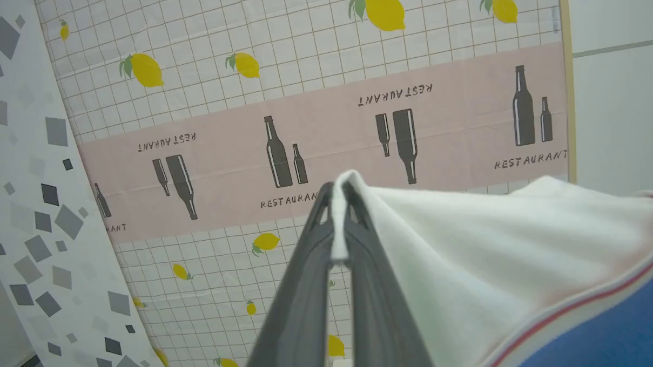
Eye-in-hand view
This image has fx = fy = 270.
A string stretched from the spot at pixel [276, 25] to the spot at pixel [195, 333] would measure 93.6 cm.
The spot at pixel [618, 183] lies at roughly 69.8 cm from the camera.
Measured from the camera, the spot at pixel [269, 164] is 68.1 cm away.
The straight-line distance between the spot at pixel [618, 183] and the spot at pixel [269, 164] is 97.7 cm.
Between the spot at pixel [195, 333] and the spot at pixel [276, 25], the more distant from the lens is the spot at pixel [195, 333].
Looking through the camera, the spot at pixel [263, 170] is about 68.6 cm away.
